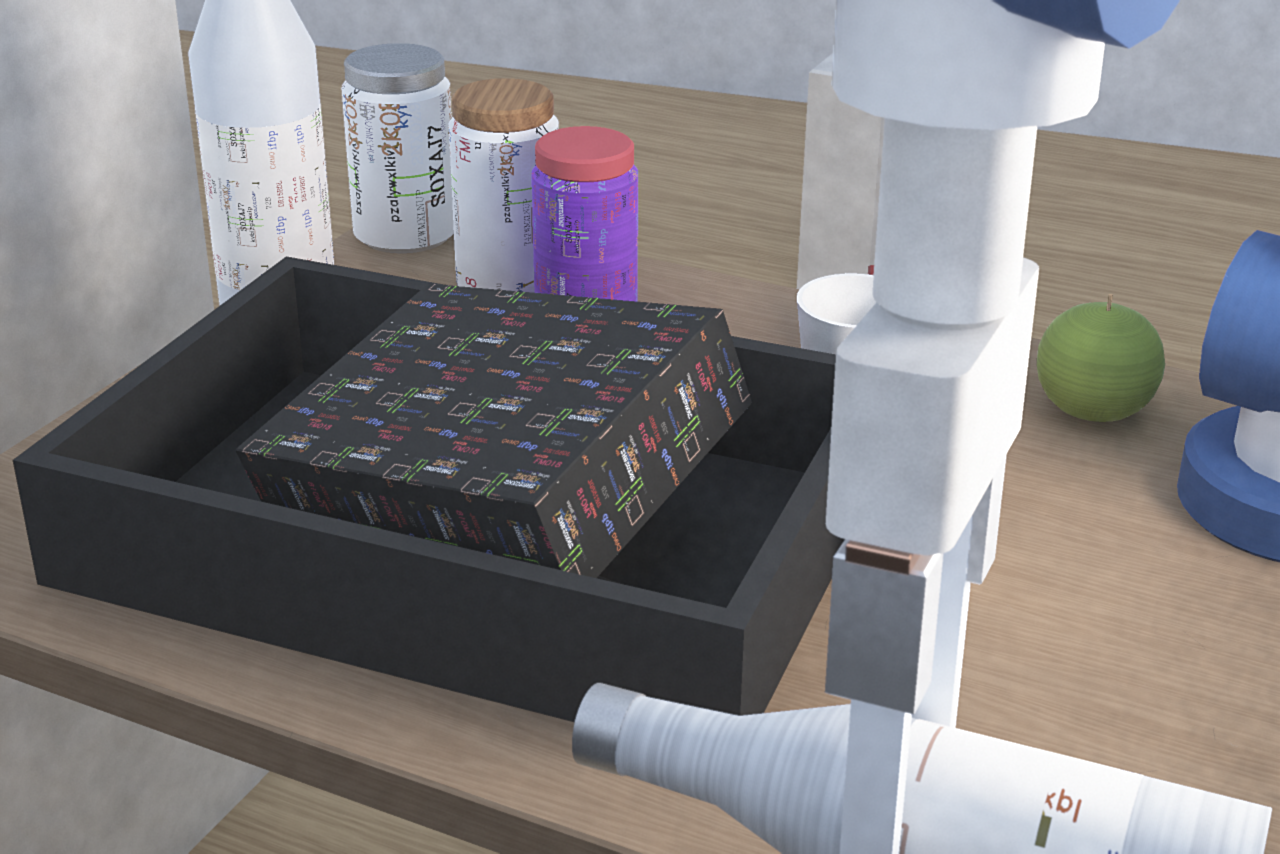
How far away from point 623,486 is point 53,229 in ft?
2.13

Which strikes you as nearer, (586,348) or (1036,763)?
(1036,763)

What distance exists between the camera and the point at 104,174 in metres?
1.33

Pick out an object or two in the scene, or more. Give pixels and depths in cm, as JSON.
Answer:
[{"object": "bottle", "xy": [941, 789], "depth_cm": 56.7}]

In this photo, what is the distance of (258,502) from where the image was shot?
0.84 metres

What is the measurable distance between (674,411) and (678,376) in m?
0.02

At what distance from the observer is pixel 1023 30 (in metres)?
0.45

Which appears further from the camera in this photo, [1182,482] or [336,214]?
[336,214]

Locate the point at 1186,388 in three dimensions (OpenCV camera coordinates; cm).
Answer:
(34.1, -2.4, 110.3)

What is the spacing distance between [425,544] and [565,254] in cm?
34.4

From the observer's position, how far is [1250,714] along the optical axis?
828mm

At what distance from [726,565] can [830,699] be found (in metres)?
0.12

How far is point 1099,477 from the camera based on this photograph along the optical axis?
1010 millimetres

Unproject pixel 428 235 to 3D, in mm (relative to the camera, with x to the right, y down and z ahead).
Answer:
(-151, -137, 1262)

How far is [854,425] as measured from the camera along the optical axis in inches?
19.23

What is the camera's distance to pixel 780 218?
2944 mm

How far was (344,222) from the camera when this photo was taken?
9.566ft

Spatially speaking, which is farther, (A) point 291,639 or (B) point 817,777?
(A) point 291,639
